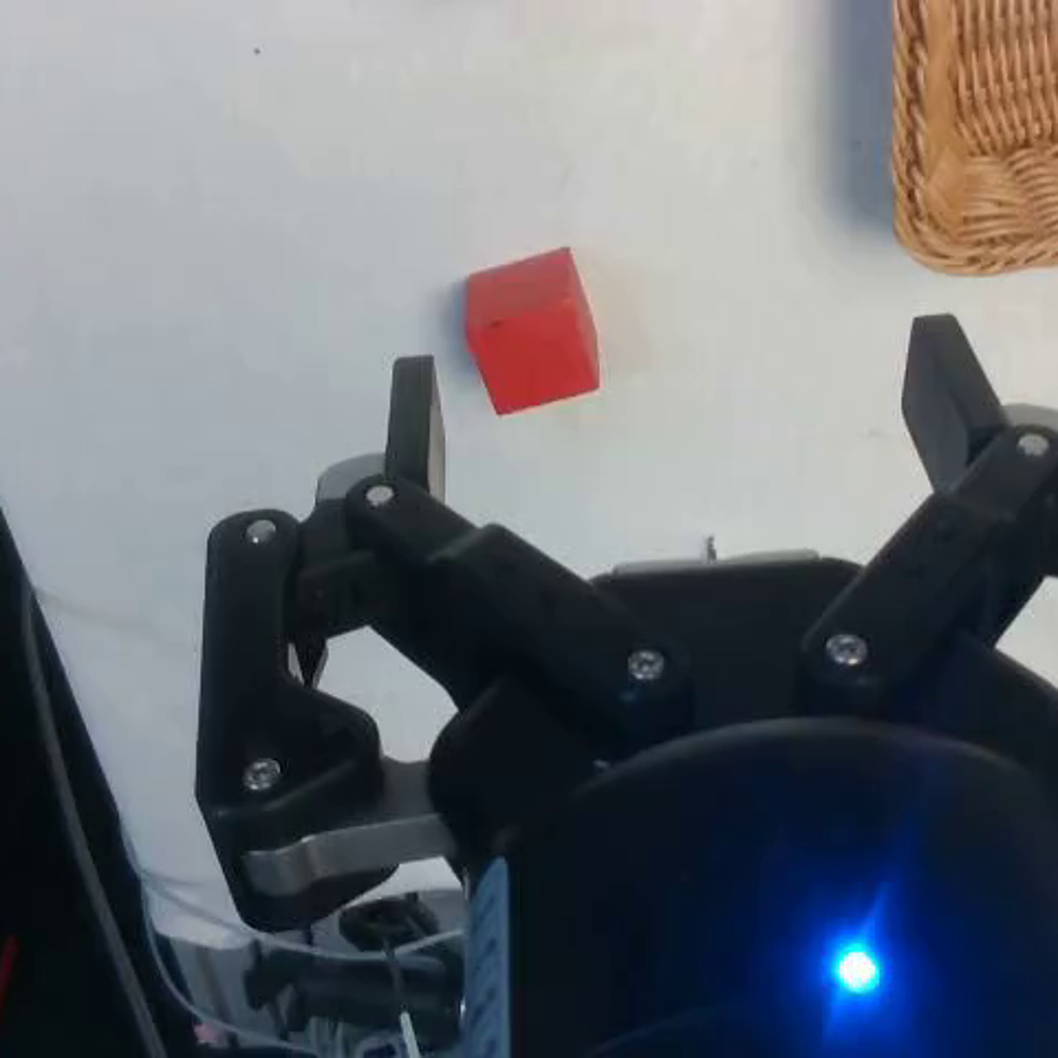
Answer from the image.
I need the width of the red cube. (Unit: m) Number only.
0.054
Please report the distance between the lens and the basket weave. (Unit: m) Number only.
0.558
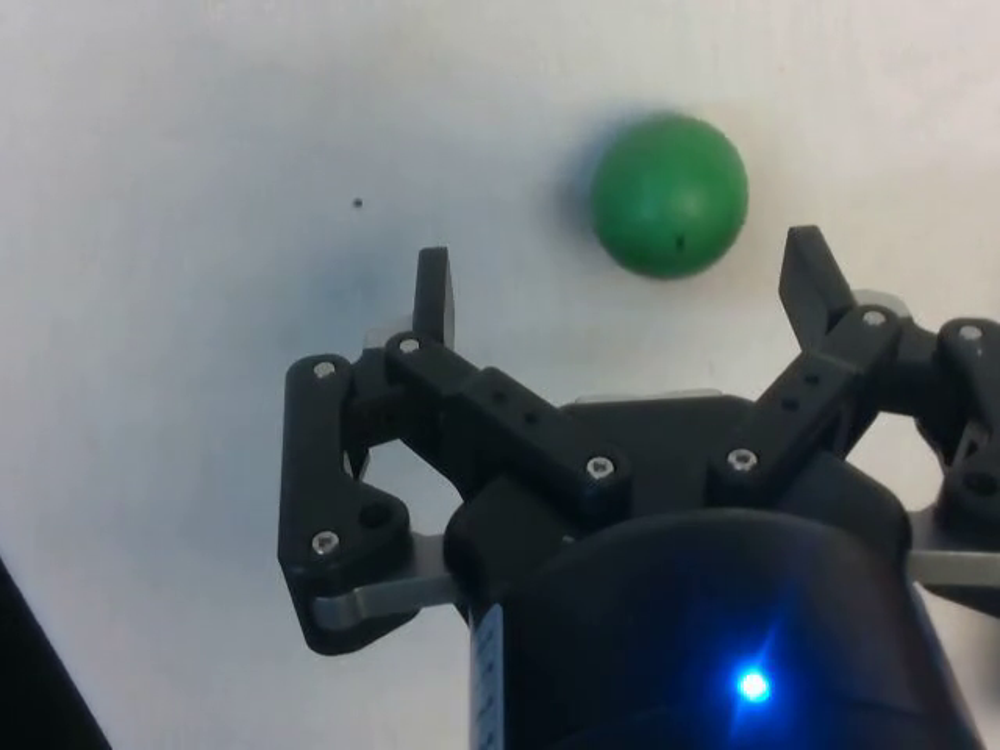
I need the width of the green ball. (Unit: m) Number only.
0.041
Please report the distance between the lens and the green ball. (Unit: m) Number only.
0.243
